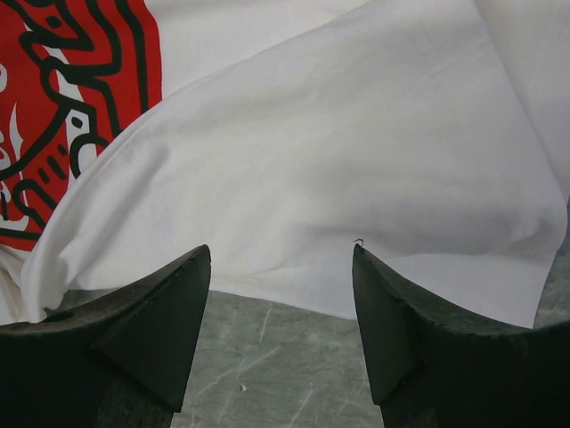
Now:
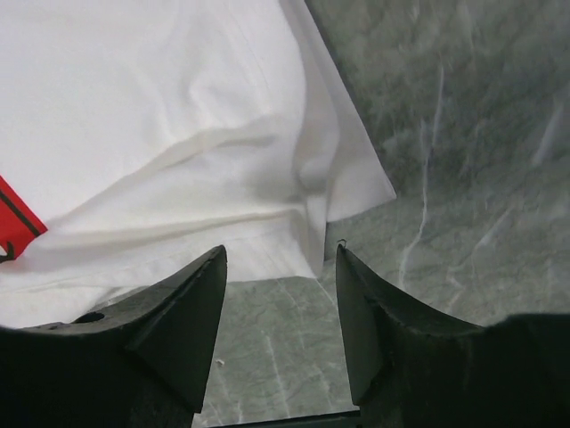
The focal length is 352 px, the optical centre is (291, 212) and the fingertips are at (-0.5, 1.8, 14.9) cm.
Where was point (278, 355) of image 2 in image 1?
[307, 408]
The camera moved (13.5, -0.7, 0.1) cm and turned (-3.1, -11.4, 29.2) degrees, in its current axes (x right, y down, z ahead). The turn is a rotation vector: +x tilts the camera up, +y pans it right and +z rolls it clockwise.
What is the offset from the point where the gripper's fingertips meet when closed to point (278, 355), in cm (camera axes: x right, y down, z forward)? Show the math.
Match in image 1: (307, 408)
Lens distortion: small
Corrected for the turn = (307, 408) rotated by (3.1, 11.4, -29.2) degrees = (468, 344)
Disparity in x = 468 - 278 = 190 px
Pixels from centre = 468 - 291 = 177 px
Depth = (focal length * move right - pixels from centre * move ahead) / disparity = (352 * 13.5 - 177 * 0.1) / 190 = (4752 - 17.7) / 190 = 4734.3 / 190 = 24.9 cm
Right of the camera = (x - centre x) * depth / focal length = (278 - 291) * 24.9 / 352 = -0.9 cm
Down from the camera = (y - centre y) * depth / focal length = (355 - 212) * 24.9 / 352 = 10.1 cm
From the fingertips = (right, down, depth) - fingertips = (-0.9, 10.1, 24.9) - (-0.5, 1.8, 14.9) = (-0.4, 8.3, 10.0) cm
Would closing now pinch that exact spot? no
